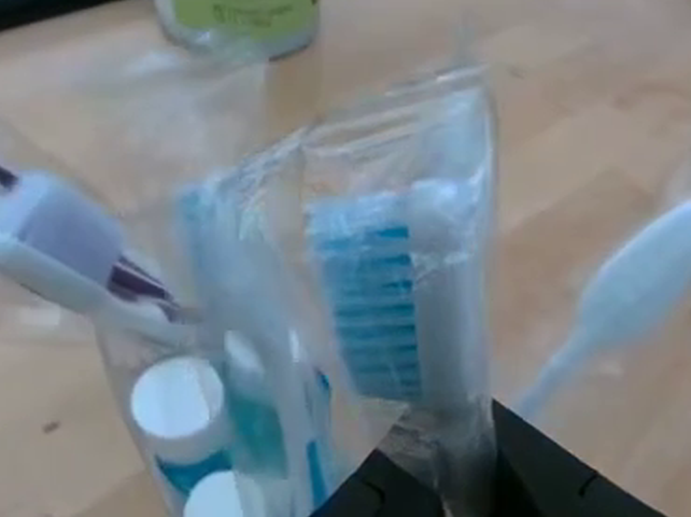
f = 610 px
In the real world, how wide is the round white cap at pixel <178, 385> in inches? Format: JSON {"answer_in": 0.8}
